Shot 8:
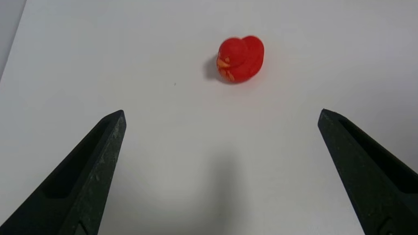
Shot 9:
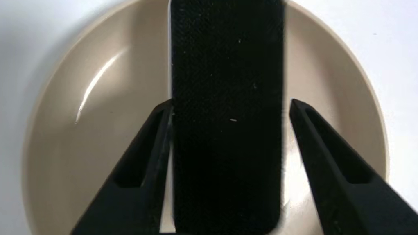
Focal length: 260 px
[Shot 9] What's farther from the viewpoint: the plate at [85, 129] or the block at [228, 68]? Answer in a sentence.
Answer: The plate is the more distant one.
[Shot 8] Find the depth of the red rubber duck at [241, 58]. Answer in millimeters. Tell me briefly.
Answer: Close to 237 mm.
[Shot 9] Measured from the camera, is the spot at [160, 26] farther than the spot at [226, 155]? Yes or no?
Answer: Yes.
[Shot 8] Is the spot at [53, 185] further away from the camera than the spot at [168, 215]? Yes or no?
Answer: No.
